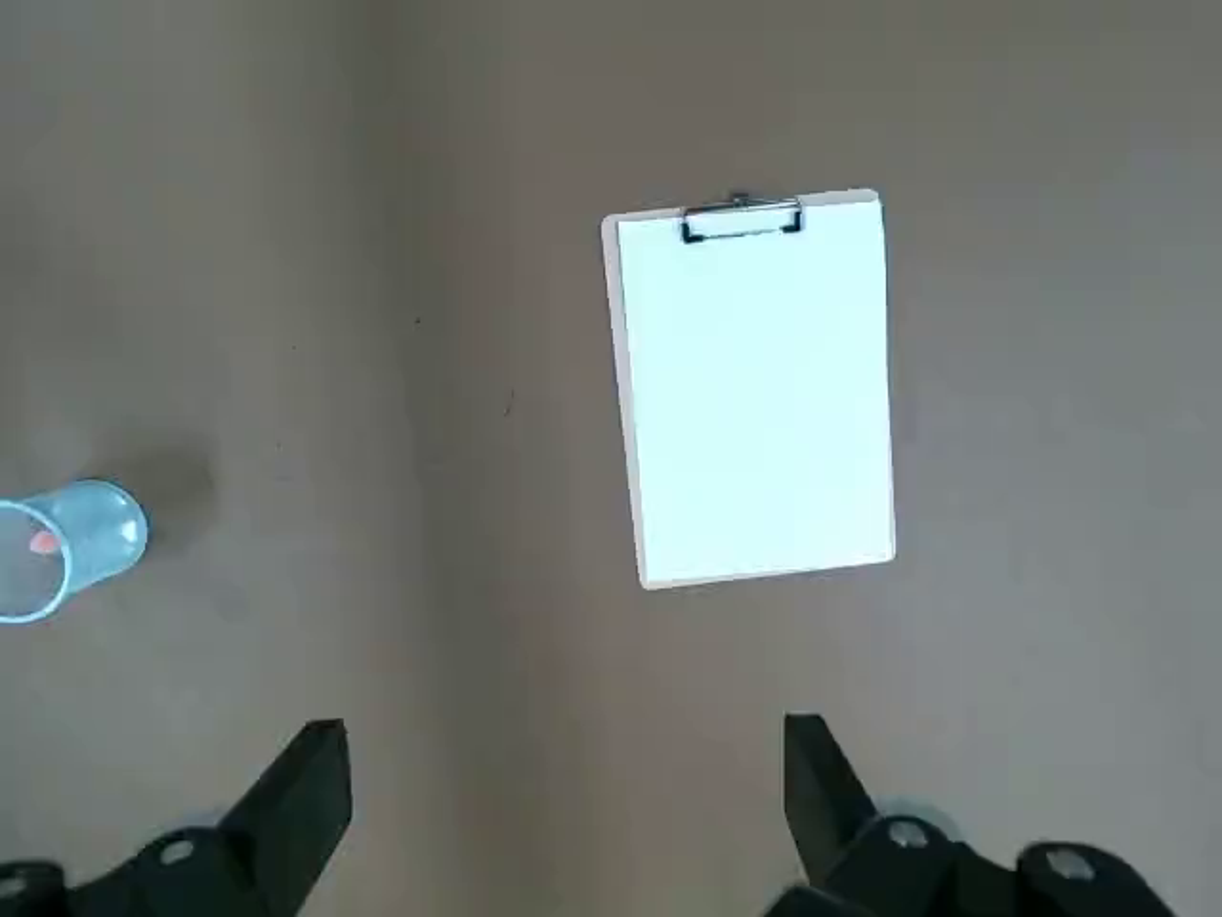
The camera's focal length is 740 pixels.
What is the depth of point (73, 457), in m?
0.601
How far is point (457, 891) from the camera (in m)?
0.667
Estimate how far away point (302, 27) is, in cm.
55.6
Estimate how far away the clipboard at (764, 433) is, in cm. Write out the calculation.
Real size ≈ 31.1 cm
Edge pixels: (739, 197), (779, 573)
Size in the image = √((779 - 739)² + (573 - 197)²) = 378 px
Distance from the camera = focal length · real size / size in the image = 740 · 31.1 / 378 = 60.9 cm
